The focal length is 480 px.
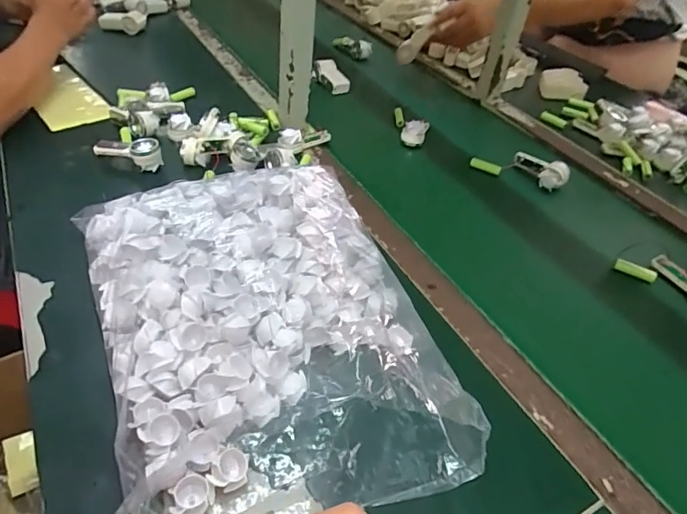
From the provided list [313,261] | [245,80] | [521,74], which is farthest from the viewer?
[521,74]

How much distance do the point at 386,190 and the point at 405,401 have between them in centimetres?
60.1

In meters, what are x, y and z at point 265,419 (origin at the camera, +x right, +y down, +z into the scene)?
(-0.067, 0.139, 0.414)

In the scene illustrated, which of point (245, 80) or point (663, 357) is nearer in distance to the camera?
point (663, 357)

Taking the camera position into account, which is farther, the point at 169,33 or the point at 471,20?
the point at 169,33

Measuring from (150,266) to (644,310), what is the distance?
0.610m

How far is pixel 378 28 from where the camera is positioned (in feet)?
4.016

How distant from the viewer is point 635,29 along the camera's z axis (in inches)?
45.77

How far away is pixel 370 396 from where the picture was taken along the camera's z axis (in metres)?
0.297

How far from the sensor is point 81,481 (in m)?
0.375

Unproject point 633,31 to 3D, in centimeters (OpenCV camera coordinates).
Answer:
(69.9, -54.4, 116.7)

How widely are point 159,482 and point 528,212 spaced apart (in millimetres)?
629

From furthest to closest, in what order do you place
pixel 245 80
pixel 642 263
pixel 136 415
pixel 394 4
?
pixel 394 4 → pixel 245 80 → pixel 642 263 → pixel 136 415

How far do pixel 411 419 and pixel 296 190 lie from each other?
0.265 metres

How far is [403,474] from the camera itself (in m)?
0.401

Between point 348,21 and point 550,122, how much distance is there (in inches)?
27.33

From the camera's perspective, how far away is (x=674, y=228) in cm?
71.4

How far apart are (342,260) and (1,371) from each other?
678 millimetres

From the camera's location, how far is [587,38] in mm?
1237

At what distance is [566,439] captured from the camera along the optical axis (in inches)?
17.39

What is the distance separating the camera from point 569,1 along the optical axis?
969 millimetres

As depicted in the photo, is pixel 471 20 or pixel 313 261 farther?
pixel 471 20

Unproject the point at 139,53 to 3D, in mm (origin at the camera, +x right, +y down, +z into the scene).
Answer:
(-458, -457, 1085)
